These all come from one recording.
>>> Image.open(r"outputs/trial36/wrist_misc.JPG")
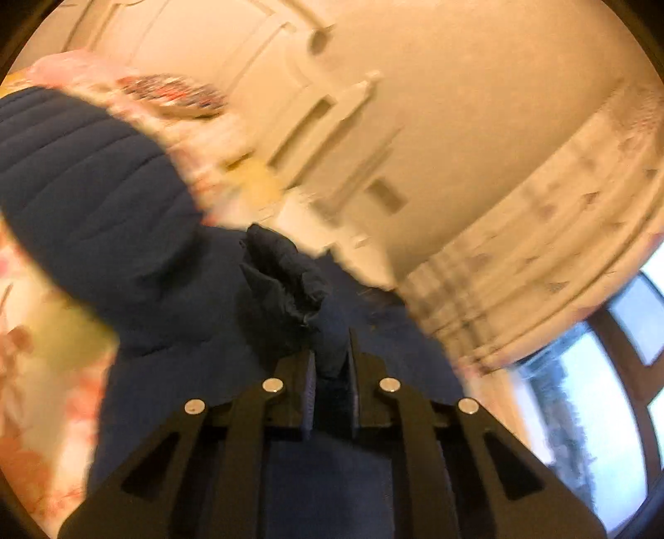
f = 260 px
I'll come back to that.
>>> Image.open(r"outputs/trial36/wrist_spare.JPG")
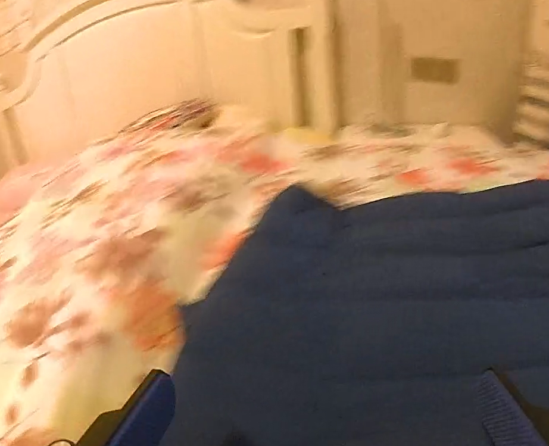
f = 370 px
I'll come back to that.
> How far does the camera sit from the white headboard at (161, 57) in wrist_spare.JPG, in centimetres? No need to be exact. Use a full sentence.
The distance from the camera to the white headboard at (161, 57) in wrist_spare.JPG is 122 centimeters.
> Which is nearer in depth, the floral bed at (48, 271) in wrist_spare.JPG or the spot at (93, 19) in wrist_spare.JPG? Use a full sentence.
Between the floral bed at (48, 271) in wrist_spare.JPG and the spot at (93, 19) in wrist_spare.JPG, the one closer to the camera is the floral bed at (48, 271) in wrist_spare.JPG.
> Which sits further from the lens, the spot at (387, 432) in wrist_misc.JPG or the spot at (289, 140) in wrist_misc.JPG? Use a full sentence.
From the camera's viewpoint, the farther of the spot at (289, 140) in wrist_misc.JPG and the spot at (387, 432) in wrist_misc.JPG is the spot at (289, 140) in wrist_misc.JPG.
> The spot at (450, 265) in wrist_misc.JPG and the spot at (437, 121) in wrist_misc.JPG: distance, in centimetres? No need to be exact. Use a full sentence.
Going straight from the spot at (450, 265) in wrist_misc.JPG to the spot at (437, 121) in wrist_misc.JPG covers 58 centimeters.
